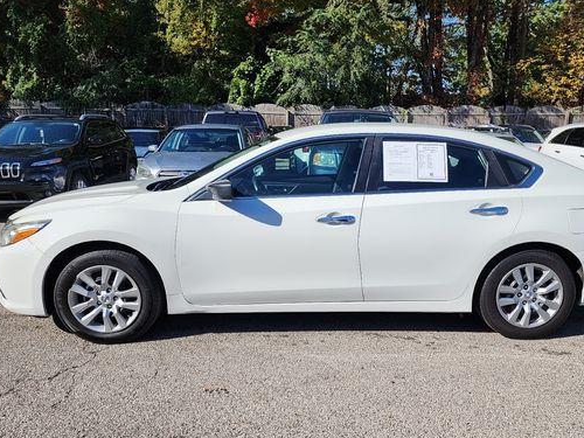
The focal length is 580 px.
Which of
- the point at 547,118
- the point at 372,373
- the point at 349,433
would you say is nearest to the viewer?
the point at 349,433

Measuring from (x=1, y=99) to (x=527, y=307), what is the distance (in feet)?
89.0

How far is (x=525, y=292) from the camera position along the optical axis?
4377mm

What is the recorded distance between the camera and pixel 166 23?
101 ft

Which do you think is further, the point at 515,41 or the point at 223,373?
the point at 515,41

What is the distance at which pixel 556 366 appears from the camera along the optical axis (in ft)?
12.9

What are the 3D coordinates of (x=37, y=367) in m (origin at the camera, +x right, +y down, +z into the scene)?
(-1.73, 1.01, 4.00)

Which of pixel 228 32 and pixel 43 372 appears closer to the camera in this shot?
pixel 43 372

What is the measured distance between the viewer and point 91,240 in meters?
4.34

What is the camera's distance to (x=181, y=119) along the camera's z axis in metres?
24.4

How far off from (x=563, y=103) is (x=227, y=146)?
22764 millimetres

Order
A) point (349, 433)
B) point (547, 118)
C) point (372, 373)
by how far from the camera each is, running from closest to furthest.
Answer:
point (349, 433), point (372, 373), point (547, 118)

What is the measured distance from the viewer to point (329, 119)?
14565mm

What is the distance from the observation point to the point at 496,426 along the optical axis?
3.16m

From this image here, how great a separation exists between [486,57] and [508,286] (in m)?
30.3

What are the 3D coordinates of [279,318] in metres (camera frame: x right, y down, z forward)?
(-0.10, 0.85, 4.95)

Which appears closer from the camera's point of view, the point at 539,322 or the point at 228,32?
the point at 539,322

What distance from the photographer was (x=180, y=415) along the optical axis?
3.34 metres

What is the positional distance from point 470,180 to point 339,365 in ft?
5.72

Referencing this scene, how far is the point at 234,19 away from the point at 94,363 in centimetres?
2574

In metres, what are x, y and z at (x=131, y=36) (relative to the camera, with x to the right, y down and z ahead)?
(-7.81, -8.87, 29.01)

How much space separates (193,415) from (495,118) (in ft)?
79.2

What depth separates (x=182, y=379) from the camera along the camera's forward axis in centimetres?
380
